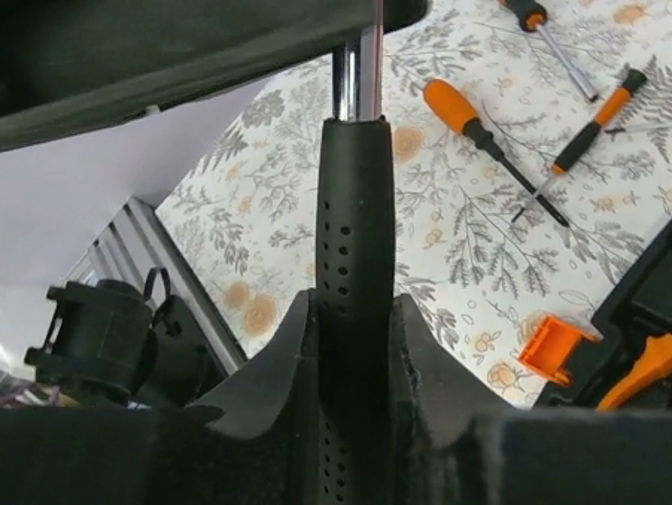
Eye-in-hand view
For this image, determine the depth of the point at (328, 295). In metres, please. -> 0.124 metres
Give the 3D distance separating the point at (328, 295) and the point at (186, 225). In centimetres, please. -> 55.7 centimetres
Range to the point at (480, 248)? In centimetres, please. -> 43.1 centimetres
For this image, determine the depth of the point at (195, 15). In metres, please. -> 0.097 metres
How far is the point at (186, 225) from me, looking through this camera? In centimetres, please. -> 65.5 centimetres
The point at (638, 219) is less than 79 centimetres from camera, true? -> Yep
